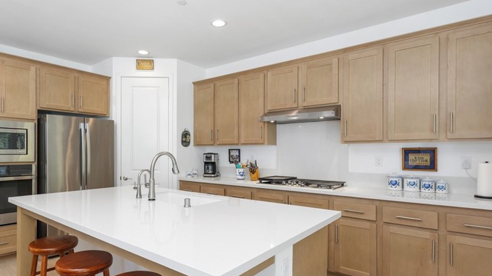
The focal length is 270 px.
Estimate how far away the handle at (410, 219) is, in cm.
223.5
